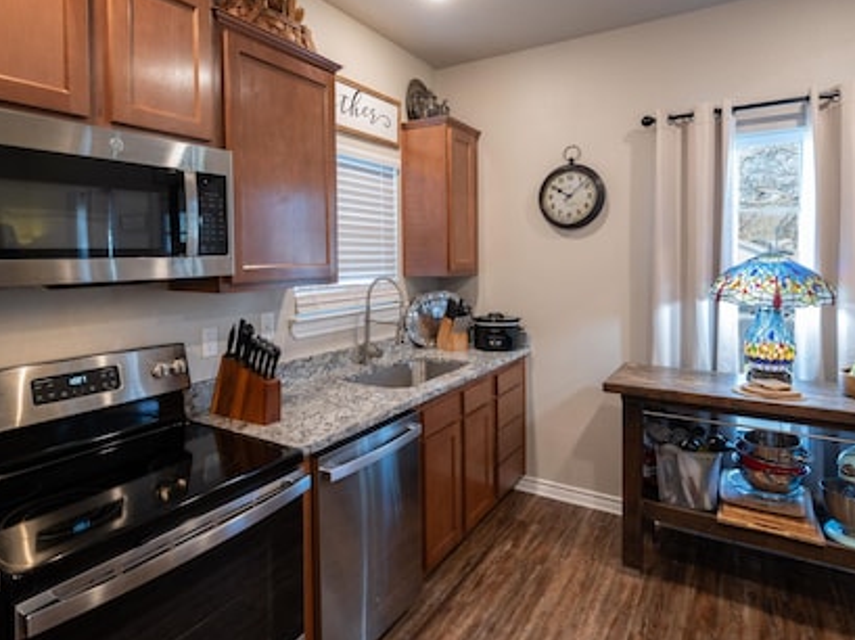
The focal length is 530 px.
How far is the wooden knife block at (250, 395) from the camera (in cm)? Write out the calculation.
Edges: (214, 385), (281, 399)
Real size ≈ 24.3 cm
Size in the image = √((281 - 214)² + (399 - 385)²) = 68 px
Depth = focal length × real size / size in the image = 530 × 24.3 / 68 = 189.4 cm
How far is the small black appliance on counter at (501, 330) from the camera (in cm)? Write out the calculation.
Edges: (470, 332), (525, 332)
Real size ≈ 33.1 cm
Size in the image = 525 - 470 = 55 px
Depth = focal length × real size / size in the image = 530 × 33.1 / 55 = 319.0 cm
